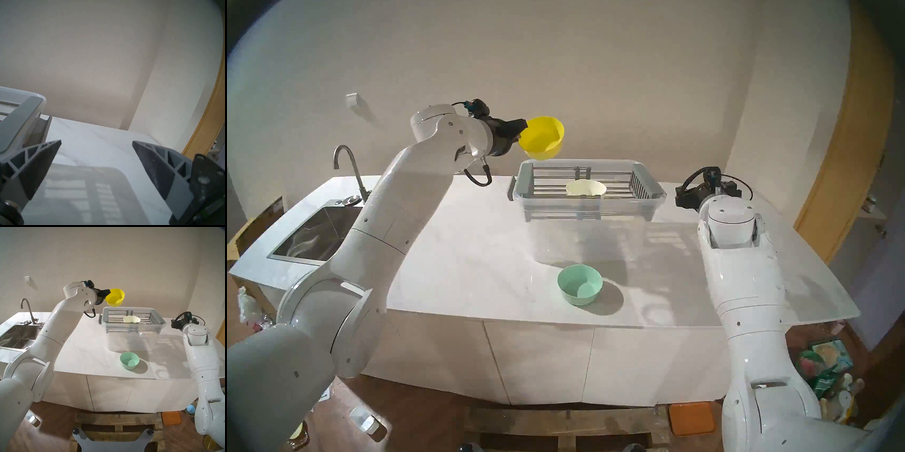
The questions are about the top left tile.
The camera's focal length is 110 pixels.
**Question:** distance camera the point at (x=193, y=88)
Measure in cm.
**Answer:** 67.2 cm

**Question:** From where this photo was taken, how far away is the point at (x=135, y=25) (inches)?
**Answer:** 33.4 in

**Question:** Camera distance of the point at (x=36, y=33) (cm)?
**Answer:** 64.9 cm

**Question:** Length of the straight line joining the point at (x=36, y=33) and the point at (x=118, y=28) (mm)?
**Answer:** 636 mm

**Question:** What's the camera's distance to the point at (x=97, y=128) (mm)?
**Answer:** 751 mm

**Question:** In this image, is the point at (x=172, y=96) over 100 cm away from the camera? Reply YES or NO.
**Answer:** NO

